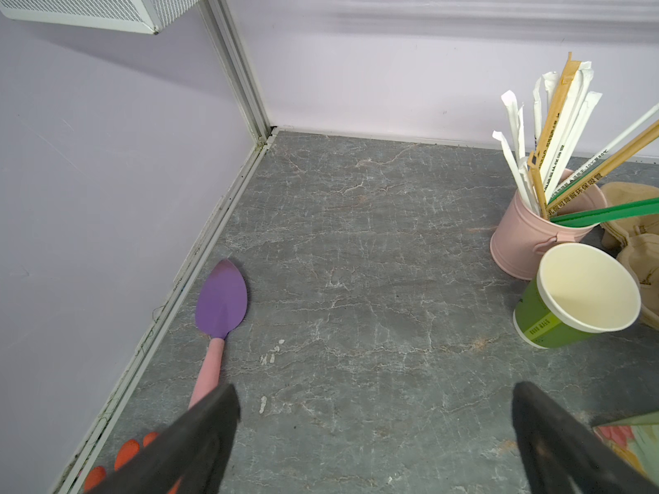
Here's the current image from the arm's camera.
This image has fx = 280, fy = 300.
Question: Which appears later when sweeping across the photo from right to left, the pink cup located at (524, 240) or the purple scoop located at (220, 299)?
A: the purple scoop
B: the pink cup
Answer: A

Question: If I tell you to grab whichever is farther left in the image, which do you take, the purple scoop located at (220, 299) or the pink cup located at (524, 240)?
A: the pink cup
B: the purple scoop
Answer: B

